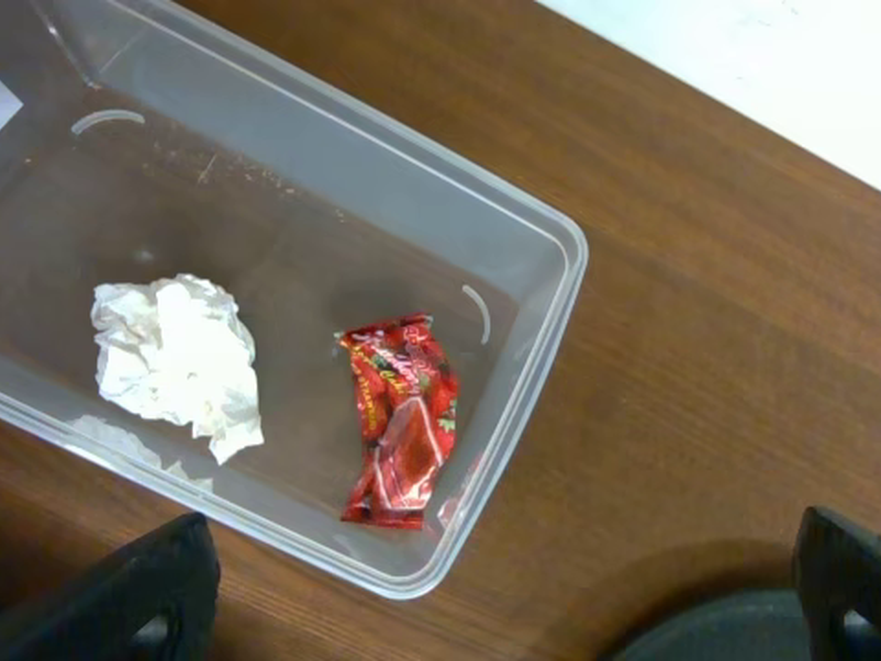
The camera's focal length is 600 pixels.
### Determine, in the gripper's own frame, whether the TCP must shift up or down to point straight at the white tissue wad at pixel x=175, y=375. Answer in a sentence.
To aim directly at the white tissue wad at pixel x=175, y=375, the end effector must shift, in its own frame, down.

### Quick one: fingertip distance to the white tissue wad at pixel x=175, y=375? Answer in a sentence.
Right now, the white tissue wad at pixel x=175, y=375 is 263 mm from the gripper tips.

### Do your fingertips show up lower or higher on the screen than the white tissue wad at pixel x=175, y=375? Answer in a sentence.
In the picture, the fingertips appear lower than the white tissue wad at pixel x=175, y=375.

